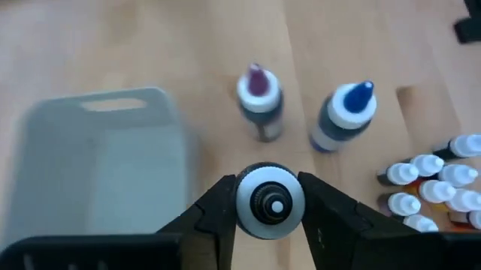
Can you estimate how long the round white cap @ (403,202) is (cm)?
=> 2.5 cm
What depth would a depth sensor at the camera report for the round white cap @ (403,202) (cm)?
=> 18.5 cm
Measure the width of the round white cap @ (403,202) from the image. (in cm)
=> 1.7 cm
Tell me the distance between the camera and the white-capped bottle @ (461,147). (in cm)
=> 19.2 cm
